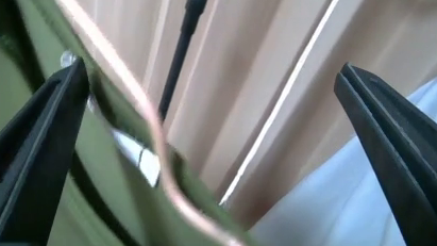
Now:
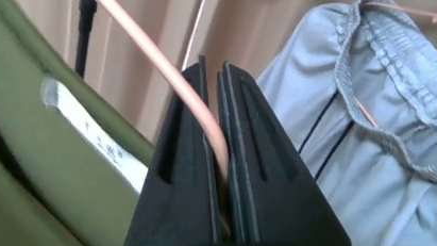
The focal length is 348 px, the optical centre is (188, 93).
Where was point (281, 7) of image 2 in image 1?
[435, 28]
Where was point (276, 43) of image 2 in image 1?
[421, 71]
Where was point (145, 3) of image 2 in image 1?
[252, 5]
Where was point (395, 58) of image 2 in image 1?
out of view
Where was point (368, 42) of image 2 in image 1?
out of view
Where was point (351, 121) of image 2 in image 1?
out of view
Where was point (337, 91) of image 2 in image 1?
out of view
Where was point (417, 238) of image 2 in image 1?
out of view
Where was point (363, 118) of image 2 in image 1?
out of view
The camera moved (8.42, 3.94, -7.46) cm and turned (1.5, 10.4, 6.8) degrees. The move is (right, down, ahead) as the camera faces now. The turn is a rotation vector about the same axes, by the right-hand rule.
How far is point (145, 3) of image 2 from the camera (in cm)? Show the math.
Match in image 1: (252, 5)
Lens distortion: small
Corrected for the turn = (252, 5) rotated by (-1.5, -10.4, -6.8) degrees = (178, 13)
Disparity in x = 178 - 145 = 33 px
Pixels from centre = 178 - 188 = -10 px
Depth = (focal length * move right - pixels from centre * move ahead) / disparity = (348 * 8.42 - (-10) * (-7.46)) / 33 = (2930.16 - 74.6) / 33 = 2855.56 / 33 = 86.5 cm
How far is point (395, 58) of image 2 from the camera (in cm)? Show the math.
Match in image 1: out of view, so can't triangulate
Depth by eye ≈ 41.7 cm
